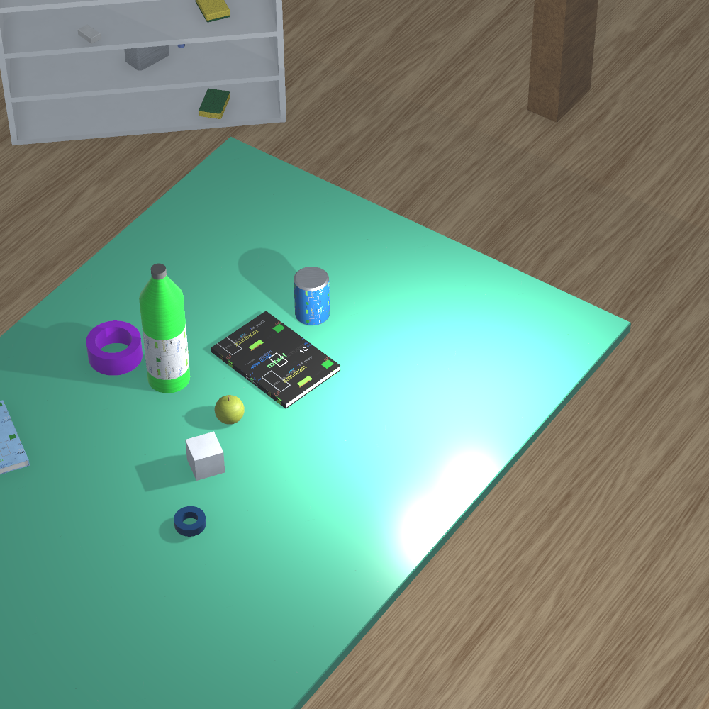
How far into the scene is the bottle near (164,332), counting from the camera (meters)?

4.37 meters

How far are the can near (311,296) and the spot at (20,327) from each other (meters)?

0.63 meters

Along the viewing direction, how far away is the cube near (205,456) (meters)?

4.29 meters

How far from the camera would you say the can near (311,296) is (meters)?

4.56 meters

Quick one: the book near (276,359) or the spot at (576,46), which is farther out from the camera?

the spot at (576,46)

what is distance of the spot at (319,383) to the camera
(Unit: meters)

4.51 meters

